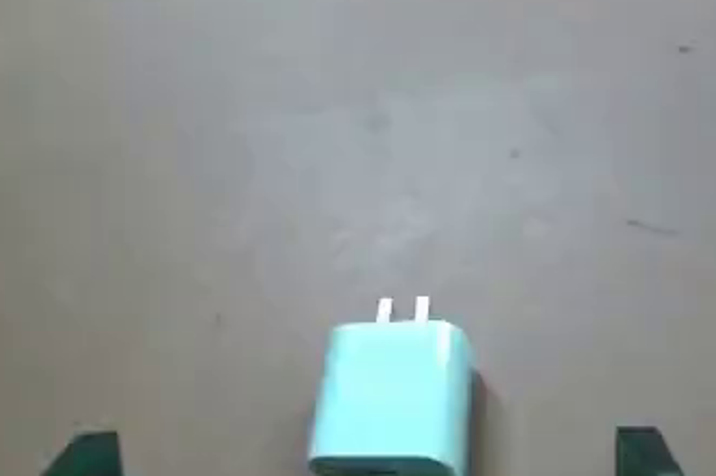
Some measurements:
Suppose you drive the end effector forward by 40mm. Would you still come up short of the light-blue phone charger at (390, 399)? Yes
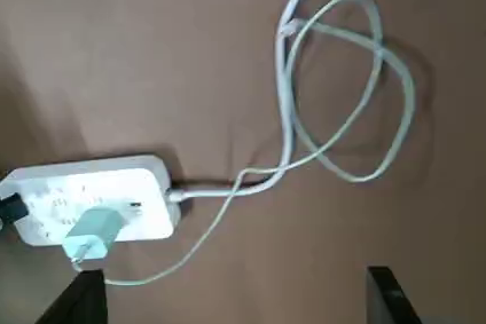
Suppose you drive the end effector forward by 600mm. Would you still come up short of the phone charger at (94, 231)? No
